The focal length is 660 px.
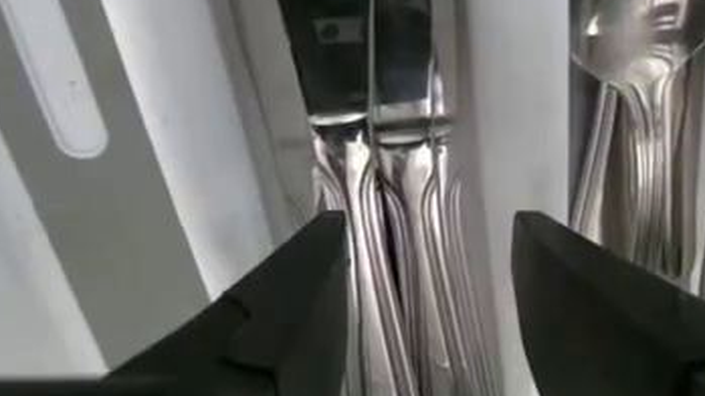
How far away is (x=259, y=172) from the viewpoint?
128 millimetres

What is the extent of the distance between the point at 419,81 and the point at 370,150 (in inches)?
0.63

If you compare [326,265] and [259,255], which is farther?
[259,255]

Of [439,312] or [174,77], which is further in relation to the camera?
[439,312]

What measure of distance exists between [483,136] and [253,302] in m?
0.07

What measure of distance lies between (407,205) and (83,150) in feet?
0.23

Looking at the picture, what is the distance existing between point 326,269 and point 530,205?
0.06 meters

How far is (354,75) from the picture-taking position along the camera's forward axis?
0.12 m

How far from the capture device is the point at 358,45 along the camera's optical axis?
0.387 ft

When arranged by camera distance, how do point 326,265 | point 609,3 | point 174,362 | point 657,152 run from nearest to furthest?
point 174,362
point 326,265
point 609,3
point 657,152

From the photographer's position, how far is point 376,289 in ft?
0.47

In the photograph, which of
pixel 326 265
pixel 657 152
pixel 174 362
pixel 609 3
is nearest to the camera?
pixel 174 362

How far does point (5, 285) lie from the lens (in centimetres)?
14.7

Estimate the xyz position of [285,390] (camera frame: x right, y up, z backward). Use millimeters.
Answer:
(-6, -17, -62)

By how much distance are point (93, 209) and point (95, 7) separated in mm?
45

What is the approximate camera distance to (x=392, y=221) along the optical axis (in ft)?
0.45

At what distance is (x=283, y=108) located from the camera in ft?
0.40

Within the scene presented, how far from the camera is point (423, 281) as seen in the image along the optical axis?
0.14 meters

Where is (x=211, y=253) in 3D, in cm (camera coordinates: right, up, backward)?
(-2.7, -1.0, -12.9)

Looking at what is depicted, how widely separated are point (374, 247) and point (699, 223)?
70 millimetres

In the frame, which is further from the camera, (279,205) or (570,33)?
(279,205)

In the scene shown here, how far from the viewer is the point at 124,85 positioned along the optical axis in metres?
0.13

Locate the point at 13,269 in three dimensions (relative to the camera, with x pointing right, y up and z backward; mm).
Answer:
(-75, -16, -149)
